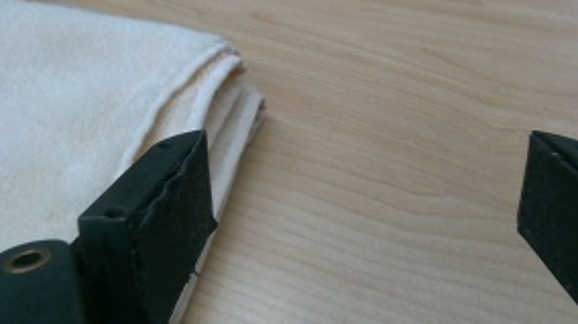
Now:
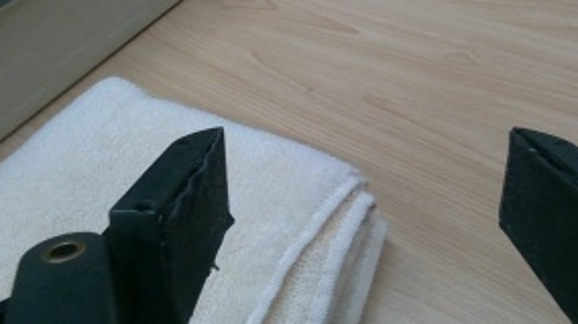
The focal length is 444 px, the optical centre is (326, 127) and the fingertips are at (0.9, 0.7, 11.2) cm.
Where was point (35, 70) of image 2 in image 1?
out of view
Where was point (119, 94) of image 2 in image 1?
out of view
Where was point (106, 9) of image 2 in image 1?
out of view
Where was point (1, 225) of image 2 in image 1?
out of view
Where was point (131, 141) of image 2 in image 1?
[10, 33]
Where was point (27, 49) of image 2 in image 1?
out of view
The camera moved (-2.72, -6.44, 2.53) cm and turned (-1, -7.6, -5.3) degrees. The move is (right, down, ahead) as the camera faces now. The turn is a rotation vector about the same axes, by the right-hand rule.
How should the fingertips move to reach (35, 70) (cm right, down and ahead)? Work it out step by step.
In image 1: out of view, so can't triangulate
Depth ≈ 27.6 cm
Right of the camera ≈ -18.3 cm
Down from the camera ≈ -3.6 cm
From the fingertips = (right, down, depth) - fingertips = (-18.3, -3.6, 27.6) - (0.9, 0.7, 11.2) = (-19.2, -4.3, 16.4) cm
Between the fingers? no
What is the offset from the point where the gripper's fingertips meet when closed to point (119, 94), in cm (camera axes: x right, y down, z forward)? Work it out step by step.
In image 1: out of view, so can't triangulate
Depth ≈ 20.7 cm
Right of the camera ≈ -9.8 cm
Down from the camera ≈ -1.6 cm
From the fingertips = (right, down, depth) - fingertips = (-9.8, -1.6, 20.7) - (0.9, 0.7, 11.2) = (-10.7, -2.3, 9.5) cm
Between the fingers? no
